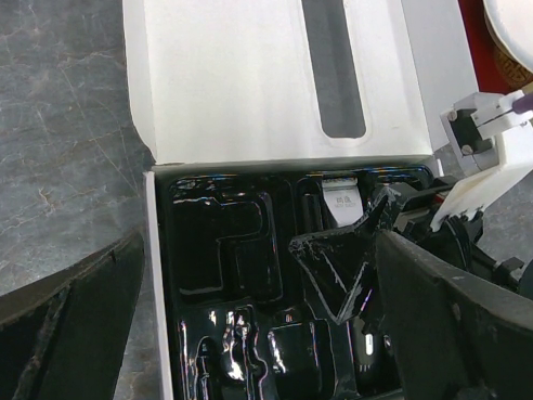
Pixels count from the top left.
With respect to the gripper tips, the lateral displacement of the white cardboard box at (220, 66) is 3.3 cm left.
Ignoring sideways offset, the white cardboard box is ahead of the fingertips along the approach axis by 21.6 cm.
